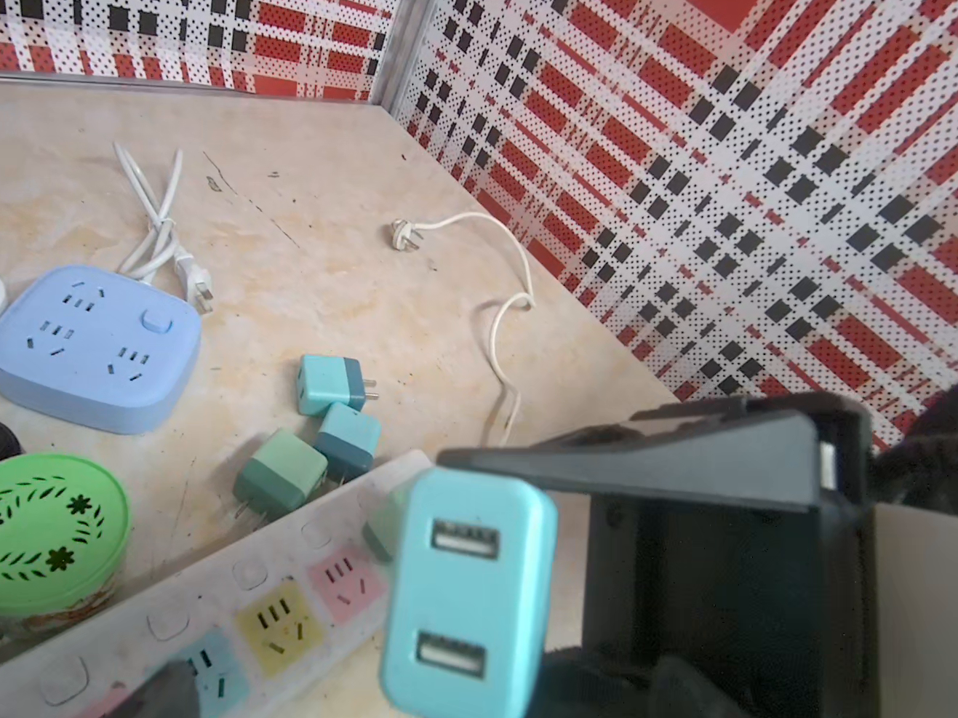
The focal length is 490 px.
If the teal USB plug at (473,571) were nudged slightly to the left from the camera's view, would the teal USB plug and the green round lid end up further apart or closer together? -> Closer together.
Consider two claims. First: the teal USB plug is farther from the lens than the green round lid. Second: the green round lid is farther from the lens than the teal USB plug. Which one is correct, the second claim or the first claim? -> The second claim.
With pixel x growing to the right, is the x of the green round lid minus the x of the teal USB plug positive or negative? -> Negative.
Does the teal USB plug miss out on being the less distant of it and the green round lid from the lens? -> No.
